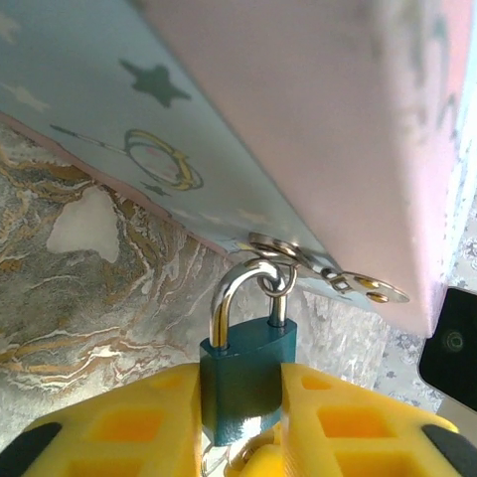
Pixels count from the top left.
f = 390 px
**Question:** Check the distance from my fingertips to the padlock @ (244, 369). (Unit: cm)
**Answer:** 1.0 cm

